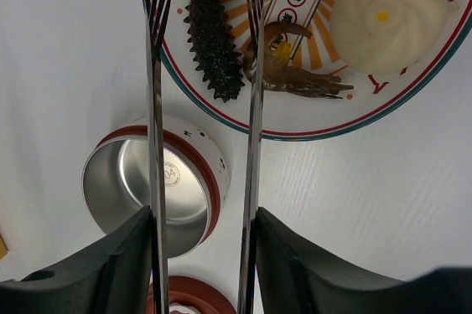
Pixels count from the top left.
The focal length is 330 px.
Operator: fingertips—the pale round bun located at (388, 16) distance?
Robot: approx. 5.4 inches
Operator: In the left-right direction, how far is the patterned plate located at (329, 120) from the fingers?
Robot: 3.4 inches right
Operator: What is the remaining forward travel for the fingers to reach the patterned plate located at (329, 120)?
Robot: approx. 3.5 inches
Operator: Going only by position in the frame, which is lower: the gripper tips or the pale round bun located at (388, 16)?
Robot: the gripper tips
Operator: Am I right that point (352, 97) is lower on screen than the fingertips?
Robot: no
